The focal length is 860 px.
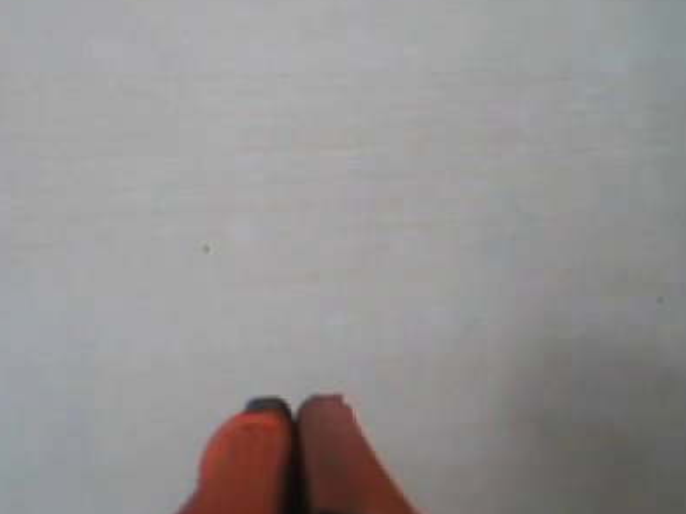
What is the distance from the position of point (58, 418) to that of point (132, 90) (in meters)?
0.081

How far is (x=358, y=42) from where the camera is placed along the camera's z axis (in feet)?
0.745

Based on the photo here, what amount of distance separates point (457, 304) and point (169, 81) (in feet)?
0.306

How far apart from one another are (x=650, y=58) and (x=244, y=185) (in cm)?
12.0

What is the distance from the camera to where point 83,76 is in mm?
209

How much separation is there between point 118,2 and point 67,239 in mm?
61

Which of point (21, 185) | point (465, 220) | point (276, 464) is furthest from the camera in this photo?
point (465, 220)

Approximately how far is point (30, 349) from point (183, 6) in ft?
0.306

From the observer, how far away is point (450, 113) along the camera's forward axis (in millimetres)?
231

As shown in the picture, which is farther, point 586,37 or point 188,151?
point 586,37

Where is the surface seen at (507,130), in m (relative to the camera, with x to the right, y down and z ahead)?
(0.044, -0.034, 0.235)

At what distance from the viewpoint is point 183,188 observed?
212mm

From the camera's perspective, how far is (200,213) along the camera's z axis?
0.698ft

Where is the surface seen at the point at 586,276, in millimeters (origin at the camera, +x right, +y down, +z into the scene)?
(65, 5, 236)

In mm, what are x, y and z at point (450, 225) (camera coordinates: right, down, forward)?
(28, -8, 228)

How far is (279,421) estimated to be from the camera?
0.348 ft

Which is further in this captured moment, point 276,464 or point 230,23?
point 230,23

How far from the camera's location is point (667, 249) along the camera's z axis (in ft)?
0.794

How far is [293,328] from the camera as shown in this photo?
21.6 cm

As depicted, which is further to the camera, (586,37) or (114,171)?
(586,37)

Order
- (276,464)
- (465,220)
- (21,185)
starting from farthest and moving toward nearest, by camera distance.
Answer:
(465,220) → (21,185) → (276,464)

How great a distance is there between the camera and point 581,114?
9.45 inches

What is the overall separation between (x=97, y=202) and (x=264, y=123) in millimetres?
46
